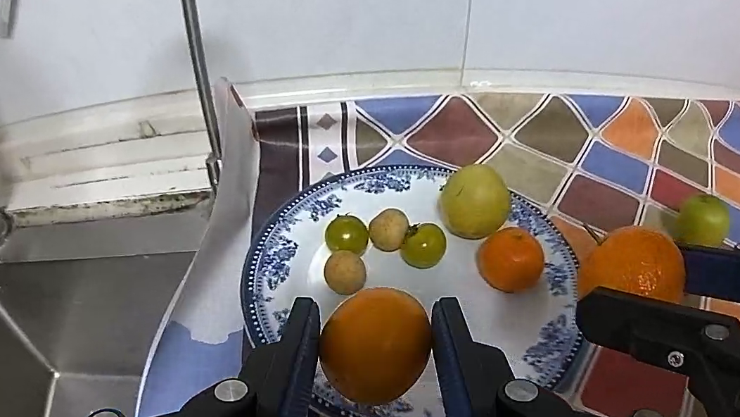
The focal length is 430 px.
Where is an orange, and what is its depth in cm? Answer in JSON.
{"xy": [373, 349], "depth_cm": 10.7}
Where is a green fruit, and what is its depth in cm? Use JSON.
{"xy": [475, 203], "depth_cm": 28.1}
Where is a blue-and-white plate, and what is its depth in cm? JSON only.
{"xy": [530, 324], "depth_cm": 24.2}
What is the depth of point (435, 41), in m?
0.377
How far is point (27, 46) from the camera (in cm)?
29.3
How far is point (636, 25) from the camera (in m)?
0.387
